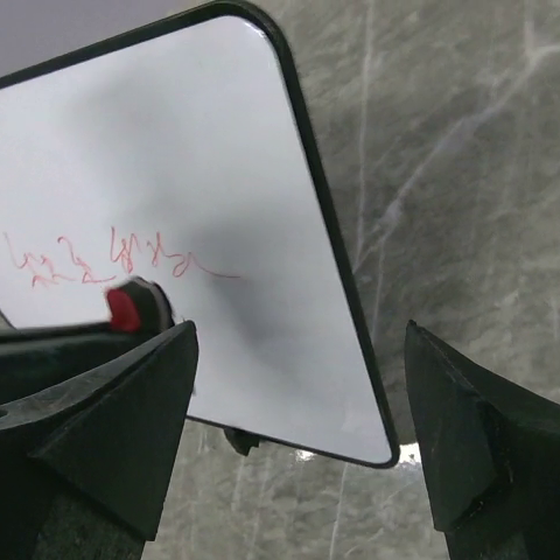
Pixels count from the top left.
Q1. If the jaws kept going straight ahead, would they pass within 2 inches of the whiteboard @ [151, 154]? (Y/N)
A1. N.

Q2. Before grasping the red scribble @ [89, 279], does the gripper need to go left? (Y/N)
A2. Y.

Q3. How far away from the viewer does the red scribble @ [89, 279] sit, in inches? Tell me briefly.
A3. The red scribble @ [89, 279] has a depth from the camera of 13.6 inches.

